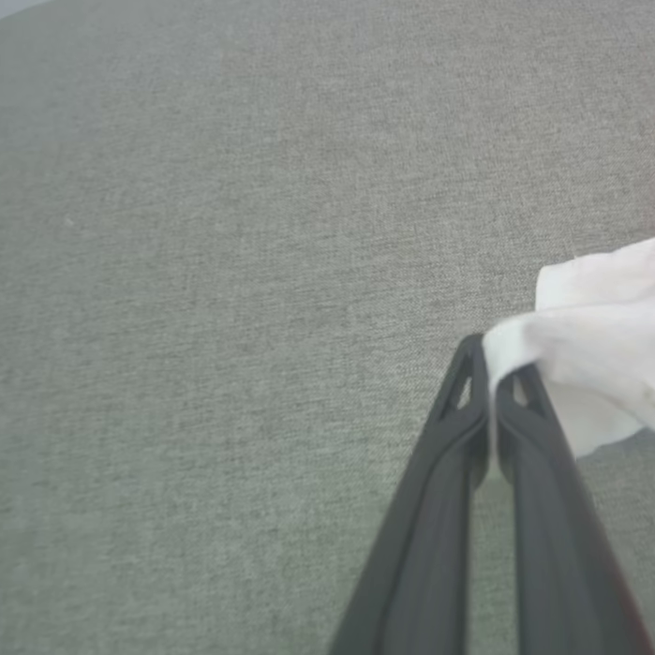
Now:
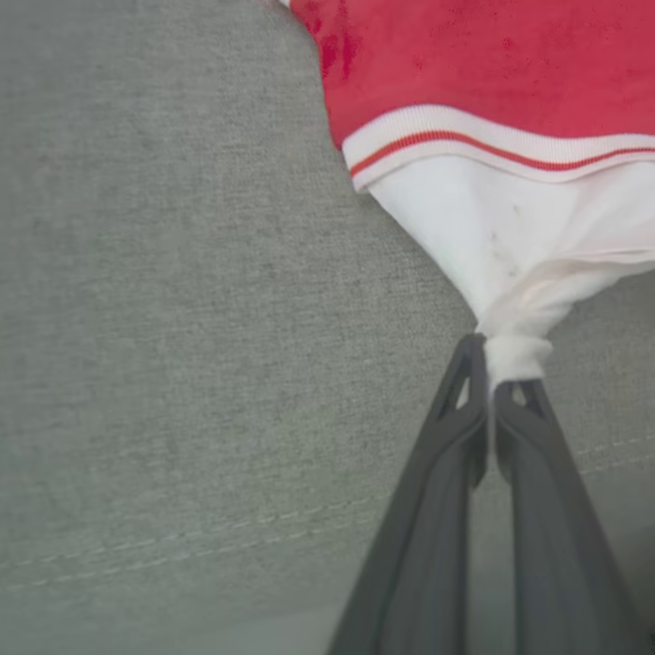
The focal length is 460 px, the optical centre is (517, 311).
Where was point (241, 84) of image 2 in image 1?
hidden
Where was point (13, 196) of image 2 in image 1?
[245, 575]
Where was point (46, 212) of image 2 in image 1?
[282, 597]
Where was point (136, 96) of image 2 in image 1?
[361, 440]
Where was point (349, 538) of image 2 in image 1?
out of view
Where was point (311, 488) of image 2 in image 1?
out of view
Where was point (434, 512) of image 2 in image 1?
on the gripper
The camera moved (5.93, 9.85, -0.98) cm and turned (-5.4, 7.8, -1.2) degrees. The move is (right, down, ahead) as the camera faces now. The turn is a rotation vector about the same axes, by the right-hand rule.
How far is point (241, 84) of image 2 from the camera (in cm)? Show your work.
In image 1: hidden, so can't triangulate
Depth by eye: about 15.5 cm
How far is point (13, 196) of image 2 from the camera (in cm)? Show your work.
In image 1: (245, 575)
Lens distortion: too large to triangulate
Depth by eye: about 13.3 cm
